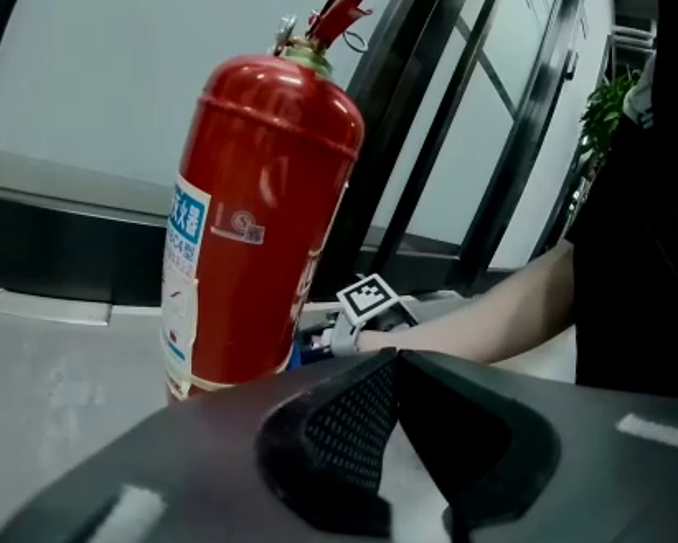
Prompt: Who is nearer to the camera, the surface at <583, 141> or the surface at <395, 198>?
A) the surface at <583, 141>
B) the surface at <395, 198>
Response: B) the surface at <395, 198>

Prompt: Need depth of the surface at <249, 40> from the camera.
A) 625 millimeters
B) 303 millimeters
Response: B) 303 millimeters

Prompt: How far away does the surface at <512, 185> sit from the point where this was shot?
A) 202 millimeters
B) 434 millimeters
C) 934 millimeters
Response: C) 934 millimeters

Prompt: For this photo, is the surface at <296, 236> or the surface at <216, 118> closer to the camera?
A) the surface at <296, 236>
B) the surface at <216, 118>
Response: B) the surface at <216, 118>

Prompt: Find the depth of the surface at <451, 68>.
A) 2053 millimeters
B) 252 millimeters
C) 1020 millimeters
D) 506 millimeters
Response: D) 506 millimeters

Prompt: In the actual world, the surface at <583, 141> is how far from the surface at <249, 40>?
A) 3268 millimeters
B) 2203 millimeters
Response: B) 2203 millimeters

